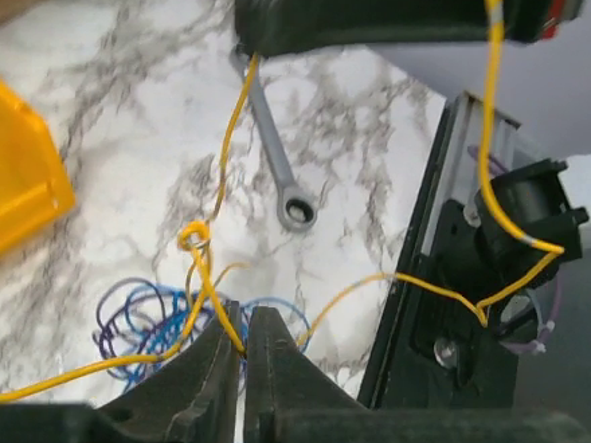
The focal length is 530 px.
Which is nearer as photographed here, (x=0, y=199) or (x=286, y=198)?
(x=0, y=199)

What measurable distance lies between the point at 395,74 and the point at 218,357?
0.644m

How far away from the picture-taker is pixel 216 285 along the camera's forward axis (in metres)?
0.426

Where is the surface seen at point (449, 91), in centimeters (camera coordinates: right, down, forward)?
(20.7, -17.4, 73.2)

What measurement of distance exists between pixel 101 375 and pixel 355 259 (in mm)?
252

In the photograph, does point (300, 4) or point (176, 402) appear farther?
point (300, 4)

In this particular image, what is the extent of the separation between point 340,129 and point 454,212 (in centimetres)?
15.5

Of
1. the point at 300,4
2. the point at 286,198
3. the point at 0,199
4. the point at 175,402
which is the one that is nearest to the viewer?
the point at 175,402

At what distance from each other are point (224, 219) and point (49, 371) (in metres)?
0.191

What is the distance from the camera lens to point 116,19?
0.542m

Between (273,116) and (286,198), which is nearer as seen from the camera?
(286,198)

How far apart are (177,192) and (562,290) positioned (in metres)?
0.435

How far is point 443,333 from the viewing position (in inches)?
19.17

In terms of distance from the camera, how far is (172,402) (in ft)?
0.260

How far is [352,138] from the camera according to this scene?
0.591m

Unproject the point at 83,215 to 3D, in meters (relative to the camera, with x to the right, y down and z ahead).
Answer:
(-0.169, -0.005, 0.412)

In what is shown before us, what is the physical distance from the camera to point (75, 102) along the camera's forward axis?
0.466 meters

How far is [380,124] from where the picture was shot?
0.626 metres

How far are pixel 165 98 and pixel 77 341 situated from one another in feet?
0.838

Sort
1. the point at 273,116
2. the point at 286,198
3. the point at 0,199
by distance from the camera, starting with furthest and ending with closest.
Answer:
1. the point at 273,116
2. the point at 286,198
3. the point at 0,199

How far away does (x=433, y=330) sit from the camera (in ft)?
1.589

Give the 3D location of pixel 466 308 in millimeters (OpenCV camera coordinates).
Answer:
(165, 84, 511)

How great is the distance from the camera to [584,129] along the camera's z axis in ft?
2.323
